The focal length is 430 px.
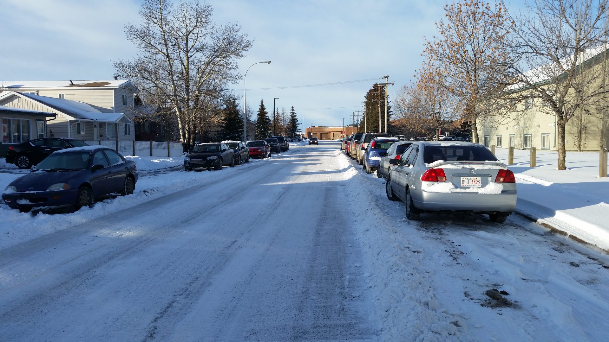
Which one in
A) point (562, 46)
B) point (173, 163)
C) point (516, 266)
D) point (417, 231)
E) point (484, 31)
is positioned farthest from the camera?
point (173, 163)

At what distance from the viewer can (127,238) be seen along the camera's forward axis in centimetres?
732

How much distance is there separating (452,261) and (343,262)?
1.47m

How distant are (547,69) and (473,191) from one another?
423 inches

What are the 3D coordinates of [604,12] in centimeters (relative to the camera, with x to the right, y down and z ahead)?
(1025, -544, 1458)

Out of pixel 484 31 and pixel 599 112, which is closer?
pixel 599 112

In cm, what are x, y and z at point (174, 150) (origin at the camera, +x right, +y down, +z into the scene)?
(-1008, -159, 3306)

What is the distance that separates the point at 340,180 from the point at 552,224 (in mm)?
9180

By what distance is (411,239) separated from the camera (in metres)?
6.98

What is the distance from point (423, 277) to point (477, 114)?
16320 mm

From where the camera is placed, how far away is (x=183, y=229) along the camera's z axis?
26.3 feet

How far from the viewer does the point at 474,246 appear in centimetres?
648

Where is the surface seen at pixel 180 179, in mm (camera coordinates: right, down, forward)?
(-4906, 346, 16922)

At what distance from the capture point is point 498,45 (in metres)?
19.1

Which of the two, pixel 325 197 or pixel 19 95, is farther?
pixel 19 95

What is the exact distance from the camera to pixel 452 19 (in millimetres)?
22719

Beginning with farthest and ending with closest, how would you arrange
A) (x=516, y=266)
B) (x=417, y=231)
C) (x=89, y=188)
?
(x=89, y=188)
(x=417, y=231)
(x=516, y=266)

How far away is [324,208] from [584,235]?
5.30 metres

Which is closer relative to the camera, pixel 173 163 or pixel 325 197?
pixel 325 197

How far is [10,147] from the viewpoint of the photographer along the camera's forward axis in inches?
840

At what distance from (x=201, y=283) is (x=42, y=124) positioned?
105 feet

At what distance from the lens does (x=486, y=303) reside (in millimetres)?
4375

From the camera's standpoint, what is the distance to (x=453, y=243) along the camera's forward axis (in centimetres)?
676
